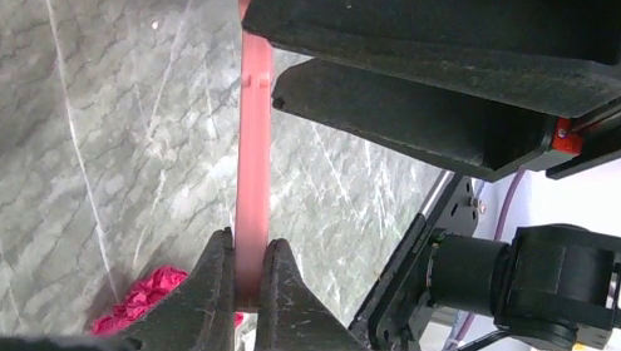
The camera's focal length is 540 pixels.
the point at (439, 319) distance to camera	49.5 cm
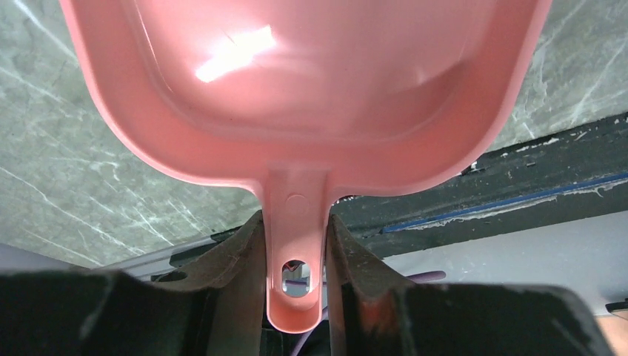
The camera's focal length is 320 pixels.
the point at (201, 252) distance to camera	34.2 cm
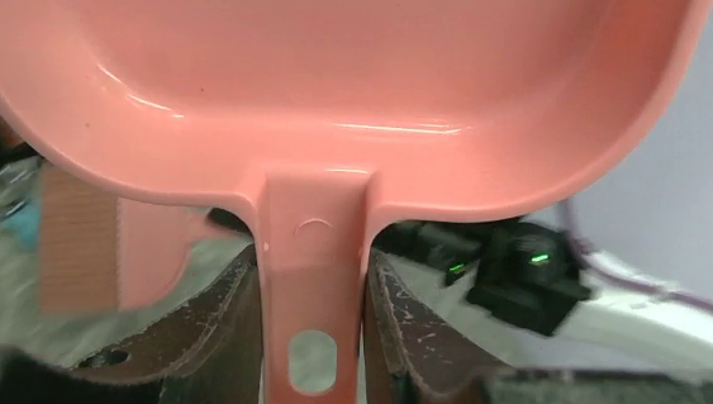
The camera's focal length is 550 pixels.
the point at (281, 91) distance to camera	13.5 cm
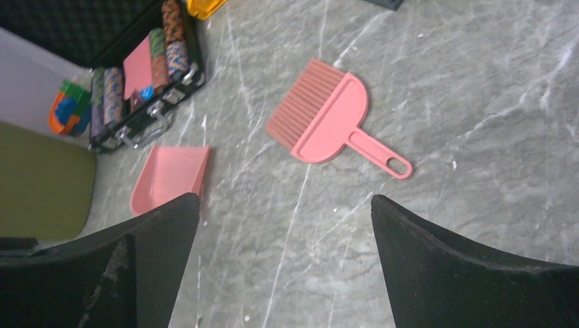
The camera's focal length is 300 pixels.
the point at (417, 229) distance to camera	9.7 cm
